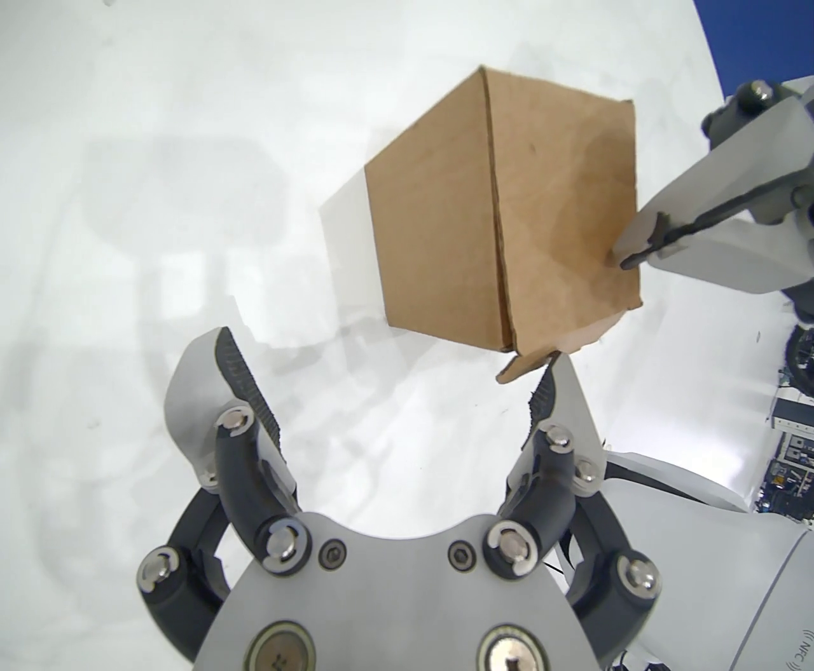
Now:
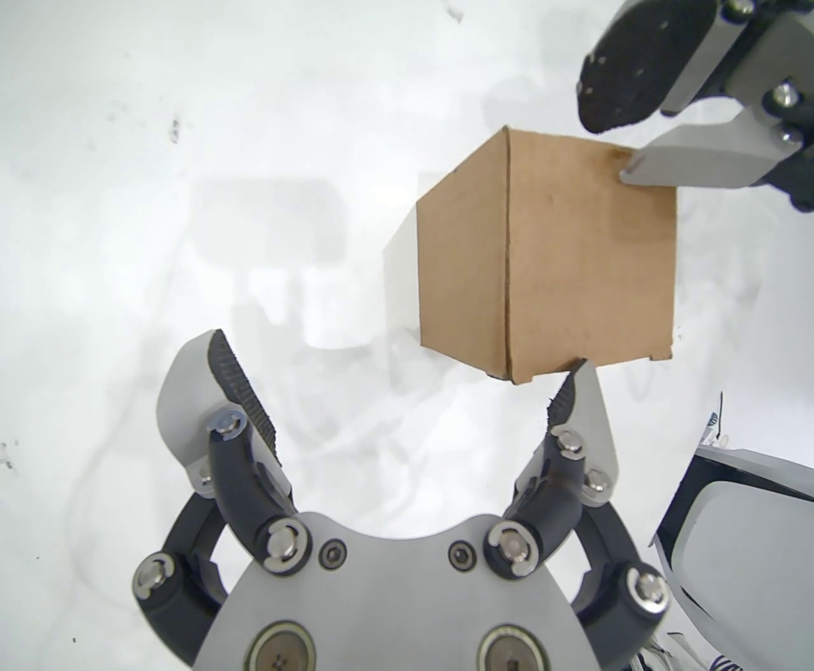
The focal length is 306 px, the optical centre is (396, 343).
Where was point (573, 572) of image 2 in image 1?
hidden
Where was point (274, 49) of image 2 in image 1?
out of view
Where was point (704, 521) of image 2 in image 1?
hidden
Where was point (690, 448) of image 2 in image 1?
hidden
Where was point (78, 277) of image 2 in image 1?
out of view
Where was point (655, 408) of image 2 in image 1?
hidden
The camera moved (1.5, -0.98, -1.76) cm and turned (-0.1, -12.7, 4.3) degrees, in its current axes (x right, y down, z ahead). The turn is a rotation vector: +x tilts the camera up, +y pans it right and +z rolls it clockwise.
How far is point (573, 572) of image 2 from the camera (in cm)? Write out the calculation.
Match in image 1: hidden, so can't triangulate
Estimated depth ≈ 23.7 cm
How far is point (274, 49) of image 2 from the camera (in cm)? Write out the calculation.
Match in image 1: out of view, so can't triangulate
Estimated depth ≈ 13.5 cm
